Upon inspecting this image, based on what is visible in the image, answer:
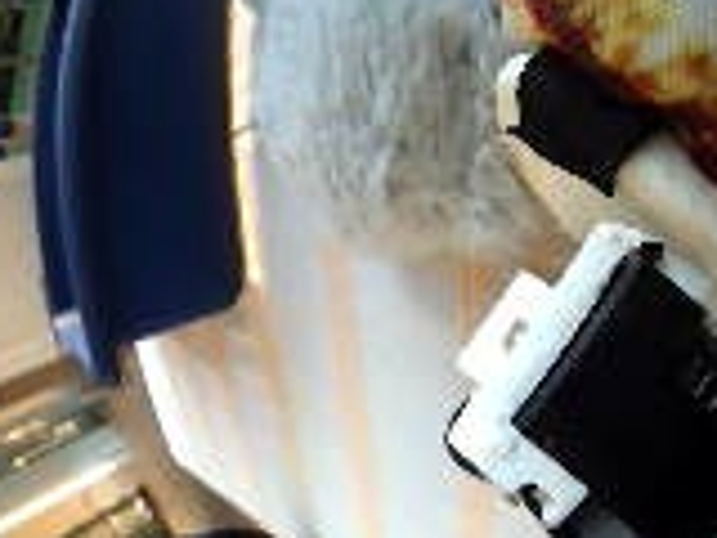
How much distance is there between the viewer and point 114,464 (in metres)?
4.159

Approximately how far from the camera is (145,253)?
0.494 ft

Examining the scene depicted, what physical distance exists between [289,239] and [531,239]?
116mm

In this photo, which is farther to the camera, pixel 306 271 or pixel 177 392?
pixel 177 392

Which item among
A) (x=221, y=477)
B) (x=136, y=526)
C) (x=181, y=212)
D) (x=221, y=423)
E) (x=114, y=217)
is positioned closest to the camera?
(x=114, y=217)

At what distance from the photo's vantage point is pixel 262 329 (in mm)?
203

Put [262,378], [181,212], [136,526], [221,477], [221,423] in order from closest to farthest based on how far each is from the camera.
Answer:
[181,212] < [262,378] < [221,423] < [221,477] < [136,526]

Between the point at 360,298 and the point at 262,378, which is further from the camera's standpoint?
the point at 262,378

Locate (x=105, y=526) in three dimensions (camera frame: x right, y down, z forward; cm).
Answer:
(-427.0, 382.4, 360.8)

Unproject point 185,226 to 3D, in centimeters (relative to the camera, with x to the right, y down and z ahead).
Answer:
(-8.9, -2.6, 17.0)

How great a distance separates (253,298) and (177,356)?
0.534 ft

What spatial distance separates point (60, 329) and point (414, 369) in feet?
1.012

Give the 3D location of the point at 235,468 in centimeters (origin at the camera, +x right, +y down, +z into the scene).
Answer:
(-12.1, 18.3, 27.4)

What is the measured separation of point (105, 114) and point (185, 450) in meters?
0.387

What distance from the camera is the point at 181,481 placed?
3236 mm

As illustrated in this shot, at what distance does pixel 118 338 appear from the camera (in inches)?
5.39

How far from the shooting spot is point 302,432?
0.643ft

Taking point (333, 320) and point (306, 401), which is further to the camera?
point (306, 401)

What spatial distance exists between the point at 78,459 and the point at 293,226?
634.8cm

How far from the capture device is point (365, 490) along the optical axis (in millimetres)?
169

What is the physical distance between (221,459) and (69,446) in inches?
240.46

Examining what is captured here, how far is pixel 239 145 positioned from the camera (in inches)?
7.60

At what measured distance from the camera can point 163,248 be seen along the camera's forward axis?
0.159 metres
